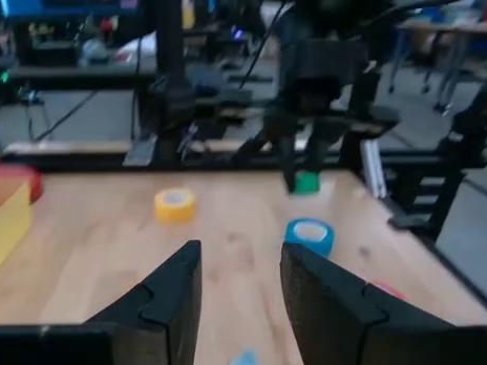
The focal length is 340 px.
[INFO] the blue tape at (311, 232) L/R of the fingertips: right
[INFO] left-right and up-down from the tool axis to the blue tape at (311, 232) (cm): right by 13, then down by 15
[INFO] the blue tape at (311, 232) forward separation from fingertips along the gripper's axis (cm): 31
